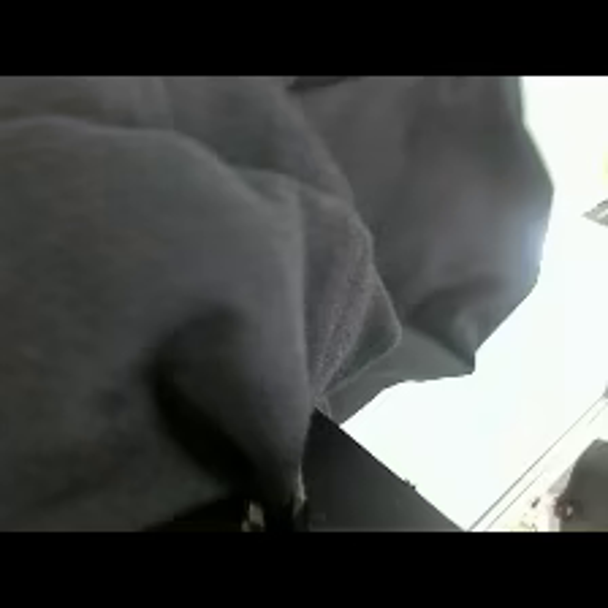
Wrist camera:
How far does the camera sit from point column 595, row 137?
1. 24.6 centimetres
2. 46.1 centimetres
2.
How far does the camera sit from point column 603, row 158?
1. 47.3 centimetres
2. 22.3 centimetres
1.
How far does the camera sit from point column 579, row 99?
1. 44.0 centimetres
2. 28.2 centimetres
1.
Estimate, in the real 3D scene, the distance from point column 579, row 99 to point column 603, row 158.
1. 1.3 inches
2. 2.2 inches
2.
